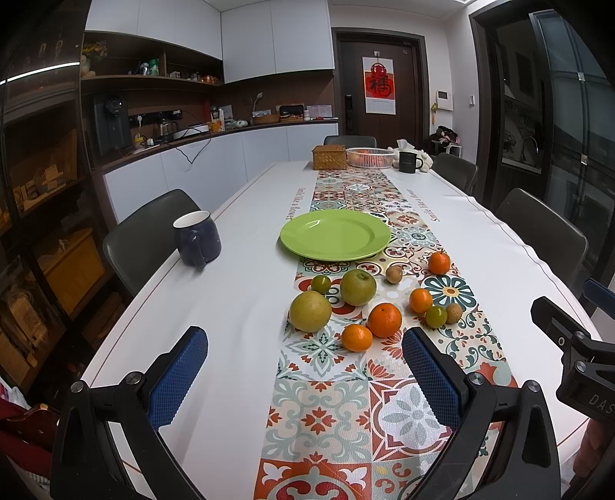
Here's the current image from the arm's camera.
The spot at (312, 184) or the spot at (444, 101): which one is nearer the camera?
the spot at (312, 184)
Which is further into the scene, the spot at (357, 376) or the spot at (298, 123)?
the spot at (298, 123)
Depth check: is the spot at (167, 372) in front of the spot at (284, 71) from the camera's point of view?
yes
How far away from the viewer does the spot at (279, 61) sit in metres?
1.51 m
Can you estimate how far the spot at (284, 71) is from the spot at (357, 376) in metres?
2.25 m
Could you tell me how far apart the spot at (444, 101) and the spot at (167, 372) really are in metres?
2.77 m
